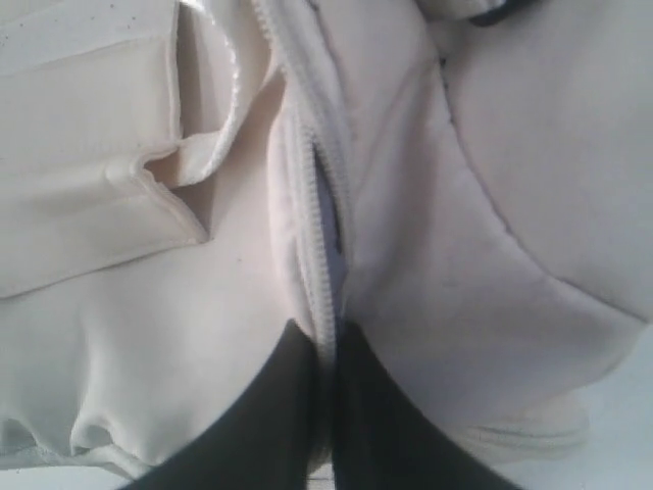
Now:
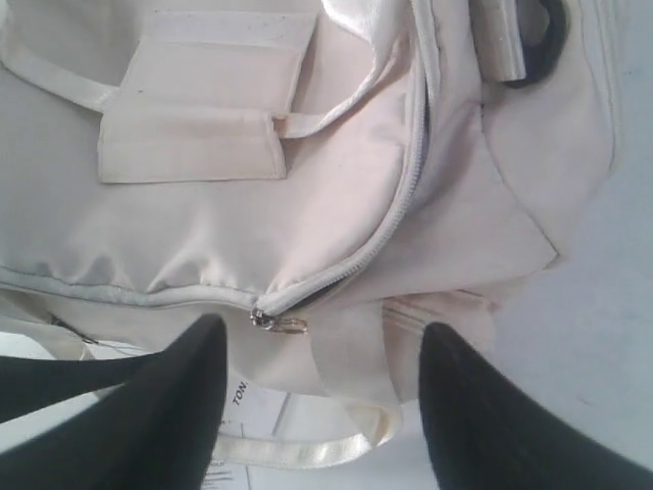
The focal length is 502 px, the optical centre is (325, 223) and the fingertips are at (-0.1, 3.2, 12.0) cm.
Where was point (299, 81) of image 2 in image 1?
[181, 81]
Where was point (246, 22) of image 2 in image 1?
[87, 12]
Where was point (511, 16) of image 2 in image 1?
out of view
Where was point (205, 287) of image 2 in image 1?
[118, 452]
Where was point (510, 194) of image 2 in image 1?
[523, 254]
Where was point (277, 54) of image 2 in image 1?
[138, 48]
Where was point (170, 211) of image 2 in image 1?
[68, 328]
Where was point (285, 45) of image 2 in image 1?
[145, 31]
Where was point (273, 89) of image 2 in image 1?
[148, 105]
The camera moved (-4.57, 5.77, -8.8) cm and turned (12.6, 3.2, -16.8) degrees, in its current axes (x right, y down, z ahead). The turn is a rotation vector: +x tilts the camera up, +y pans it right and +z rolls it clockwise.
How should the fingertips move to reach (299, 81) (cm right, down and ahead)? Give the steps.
Same point in image 1: (181, 81)
Lens distortion: small
Corrected for the turn = (181, 81) rotated by (-12.6, -3.2, 16.8) degrees = (188, 154)
Shift in x = 188 − 299 = -111 px
Pixels from centre = 188 − 325 = -137 px
Depth = (focal length × move right − pixels from centre × move ahead) / shift = (502 × (-4.57) − (-137) × (-8.8)) / (-111) = (-2294.14 − 1205.6) / (-111) = -3499.74 / (-111) = 31.5 cm
Right of the camera = (x − centre x) × depth / focal length = (299 − 325) × 31.5 / 502 = -1.6 cm
Down from the camera = (y − centre y) × depth / focal length = (81 − 223) × 31.5 / 502 = -8.9 cm
From the fingertips = (right, down, depth) − fingertips = (-1.6, -8.9, 31.5) − (-0.1, 3.2, 12.0) = (-1.5, -12.1, 19.5) cm
If I closed now, would that point be between the fingertips? no
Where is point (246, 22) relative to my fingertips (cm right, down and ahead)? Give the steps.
Same point in image 1: (87, 12)
Lens distortion: small
Corrected for the turn = (87, 12) rotated by (-12.6, -3.2, 16.8) degrees = (125, 69)
Shift in x = 125 − 246 = -121 px
Pixels from centre = 125 − 325 = -200 px
Depth = (focal length × move right − pixels from centre × move ahead) / shift = (502 × (-4.57) − (-200) × (-8.8)) / (-121) = (-2294.14 − 1760) / (-121) = -4054.14 / (-121) = 33.5 cm
Right of the camera = (x − centre x) × depth / focal length = (246 − 325) × 33.5 / 502 = -5.3 cm
Down from the camera = (y − centre y) × depth / focal length = (22 − 223) × 33.5 / 502 = -13.4 cm
From the fingertips = (right, down, depth) − fingertips = (-5.3, -13.4, 33.5) − (-0.1, 3.2, 12.0) = (-5.2, -16.6, 21.5) cm
If I closed now, would that point be between the fingertips? no
